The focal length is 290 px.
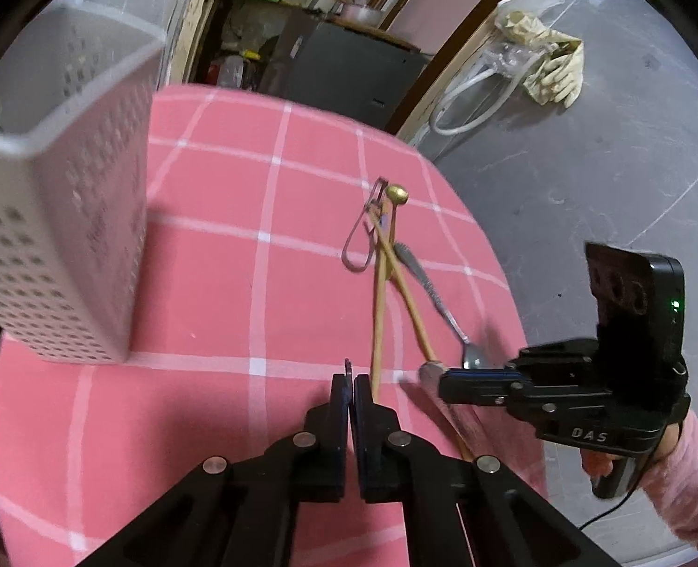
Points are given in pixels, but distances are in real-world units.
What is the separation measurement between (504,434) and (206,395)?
0.240m

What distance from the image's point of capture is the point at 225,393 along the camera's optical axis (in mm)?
135

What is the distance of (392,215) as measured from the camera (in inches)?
12.11

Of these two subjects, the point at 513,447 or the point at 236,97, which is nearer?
the point at 513,447

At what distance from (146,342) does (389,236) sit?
9.11 inches

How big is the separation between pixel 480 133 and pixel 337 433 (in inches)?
36.48

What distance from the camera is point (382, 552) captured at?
0.113 meters

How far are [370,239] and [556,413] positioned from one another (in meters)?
0.212

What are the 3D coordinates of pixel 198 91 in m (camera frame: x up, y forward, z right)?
(0.262, 0.282, -0.199)

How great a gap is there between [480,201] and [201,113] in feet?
2.429

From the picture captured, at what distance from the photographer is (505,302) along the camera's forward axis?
1.009 feet

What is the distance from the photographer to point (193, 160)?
8.82 inches

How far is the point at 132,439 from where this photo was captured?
0.318 feet

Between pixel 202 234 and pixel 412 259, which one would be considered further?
pixel 412 259

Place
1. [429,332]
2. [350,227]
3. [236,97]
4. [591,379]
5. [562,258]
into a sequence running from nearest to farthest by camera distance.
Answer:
1. [591,379]
2. [429,332]
3. [350,227]
4. [236,97]
5. [562,258]

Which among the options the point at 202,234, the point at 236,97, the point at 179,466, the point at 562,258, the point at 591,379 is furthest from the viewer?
the point at 562,258

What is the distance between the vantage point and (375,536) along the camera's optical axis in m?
0.120

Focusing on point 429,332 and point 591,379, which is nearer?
point 591,379

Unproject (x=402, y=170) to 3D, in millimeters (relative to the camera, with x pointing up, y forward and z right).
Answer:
(155, 365, 72)

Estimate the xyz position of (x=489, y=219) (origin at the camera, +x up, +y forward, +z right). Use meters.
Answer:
(0.187, 0.729, 0.392)

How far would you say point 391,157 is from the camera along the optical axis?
36.8 centimetres

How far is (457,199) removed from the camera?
1.315ft

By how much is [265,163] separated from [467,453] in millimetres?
319
